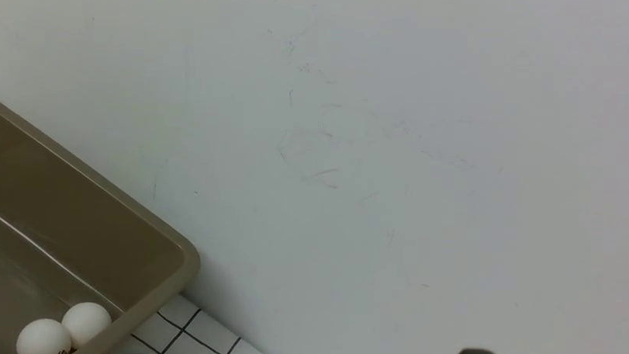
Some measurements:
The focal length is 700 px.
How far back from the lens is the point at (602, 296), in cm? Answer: 52.8 cm
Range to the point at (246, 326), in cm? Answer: 67.2 cm
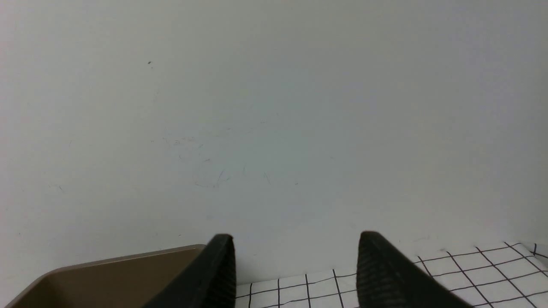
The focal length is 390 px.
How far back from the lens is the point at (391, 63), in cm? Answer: 57.3 cm
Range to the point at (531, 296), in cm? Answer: 51.8 cm
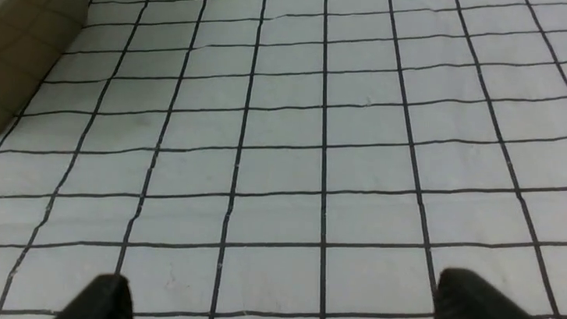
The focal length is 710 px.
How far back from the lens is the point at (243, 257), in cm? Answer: 33.5 cm
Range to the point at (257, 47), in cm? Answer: 49.5 cm
